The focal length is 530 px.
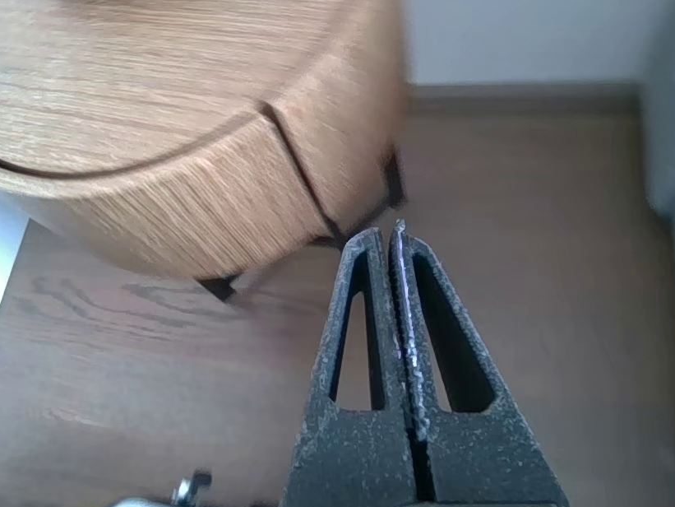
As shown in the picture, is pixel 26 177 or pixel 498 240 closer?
pixel 26 177

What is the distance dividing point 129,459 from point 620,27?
3.467ft

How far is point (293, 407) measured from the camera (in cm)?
87.8

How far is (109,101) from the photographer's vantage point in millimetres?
395

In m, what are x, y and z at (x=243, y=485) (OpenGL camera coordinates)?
(-0.152, -0.377, -0.858)

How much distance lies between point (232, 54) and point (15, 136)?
0.173 m

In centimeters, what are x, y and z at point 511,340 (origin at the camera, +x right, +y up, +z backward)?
(28.2, -14.0, -85.2)

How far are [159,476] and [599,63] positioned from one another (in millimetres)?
1007

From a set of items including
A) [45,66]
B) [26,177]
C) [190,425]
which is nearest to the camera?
[26,177]

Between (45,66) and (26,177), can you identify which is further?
(45,66)

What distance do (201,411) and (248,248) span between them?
22.87 inches

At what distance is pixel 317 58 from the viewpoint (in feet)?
1.204

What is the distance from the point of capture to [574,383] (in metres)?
0.805

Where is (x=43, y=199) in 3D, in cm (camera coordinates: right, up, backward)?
(-19.9, 3.6, -36.4)

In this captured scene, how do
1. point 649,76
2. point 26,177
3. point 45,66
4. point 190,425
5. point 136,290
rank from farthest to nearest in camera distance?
point 136,290, point 190,425, point 649,76, point 45,66, point 26,177

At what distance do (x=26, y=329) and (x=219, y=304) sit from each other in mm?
416

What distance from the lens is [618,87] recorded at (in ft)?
3.014

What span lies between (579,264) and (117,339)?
83.6 cm

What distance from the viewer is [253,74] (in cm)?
37.7

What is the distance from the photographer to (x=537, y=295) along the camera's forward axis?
0.866 metres

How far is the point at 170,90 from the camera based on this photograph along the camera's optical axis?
1.268 ft

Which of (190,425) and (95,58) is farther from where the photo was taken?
(190,425)

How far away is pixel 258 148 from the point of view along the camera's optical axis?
35.4cm
